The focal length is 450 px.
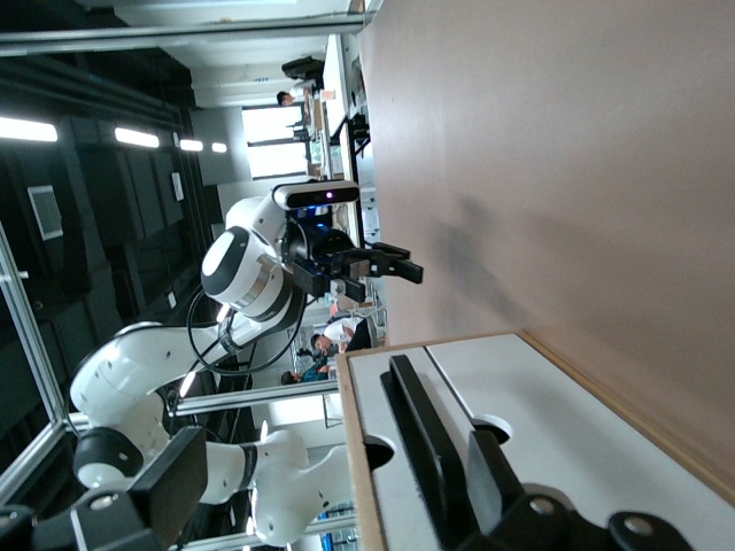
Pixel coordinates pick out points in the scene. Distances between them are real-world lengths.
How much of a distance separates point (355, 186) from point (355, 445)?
39.6 centimetres

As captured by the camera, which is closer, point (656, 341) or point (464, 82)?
point (656, 341)

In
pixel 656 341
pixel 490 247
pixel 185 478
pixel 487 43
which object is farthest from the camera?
pixel 490 247

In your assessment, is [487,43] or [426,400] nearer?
[426,400]

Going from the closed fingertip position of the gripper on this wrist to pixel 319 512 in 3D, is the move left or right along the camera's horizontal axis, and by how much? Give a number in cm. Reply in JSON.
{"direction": "left", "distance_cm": 8.6}

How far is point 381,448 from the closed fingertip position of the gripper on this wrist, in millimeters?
156

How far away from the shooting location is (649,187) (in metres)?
0.276

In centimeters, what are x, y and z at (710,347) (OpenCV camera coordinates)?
(19.2, 3.9, 24.8)

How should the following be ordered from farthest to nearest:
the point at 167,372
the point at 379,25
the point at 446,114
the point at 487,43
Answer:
the point at 379,25 > the point at 167,372 > the point at 446,114 > the point at 487,43

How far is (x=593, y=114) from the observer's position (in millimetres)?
319

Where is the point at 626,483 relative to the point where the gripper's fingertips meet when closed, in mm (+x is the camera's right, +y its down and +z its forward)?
(153, 55, 81)

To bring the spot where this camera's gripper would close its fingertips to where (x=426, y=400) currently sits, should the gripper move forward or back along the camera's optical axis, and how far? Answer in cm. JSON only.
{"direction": "forward", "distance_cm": 12.7}

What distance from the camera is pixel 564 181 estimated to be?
367mm

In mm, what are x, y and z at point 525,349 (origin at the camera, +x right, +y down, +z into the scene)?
(148, 69, 424)

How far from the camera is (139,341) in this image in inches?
29.79

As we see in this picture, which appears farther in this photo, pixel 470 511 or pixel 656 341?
pixel 656 341

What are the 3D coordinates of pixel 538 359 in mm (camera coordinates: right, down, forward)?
(151, 75, 400)

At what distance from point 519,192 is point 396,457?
29.1 centimetres

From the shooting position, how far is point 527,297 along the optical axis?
1.518ft

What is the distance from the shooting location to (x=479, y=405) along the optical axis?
33.7 cm

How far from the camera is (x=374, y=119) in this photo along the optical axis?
1.243 m

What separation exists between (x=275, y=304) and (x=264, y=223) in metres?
0.119

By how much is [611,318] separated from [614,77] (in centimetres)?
17.0

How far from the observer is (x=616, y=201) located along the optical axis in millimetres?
309

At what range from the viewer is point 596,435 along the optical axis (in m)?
0.289

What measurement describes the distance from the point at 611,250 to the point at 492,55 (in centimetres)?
26.5

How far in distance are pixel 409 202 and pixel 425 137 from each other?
206mm
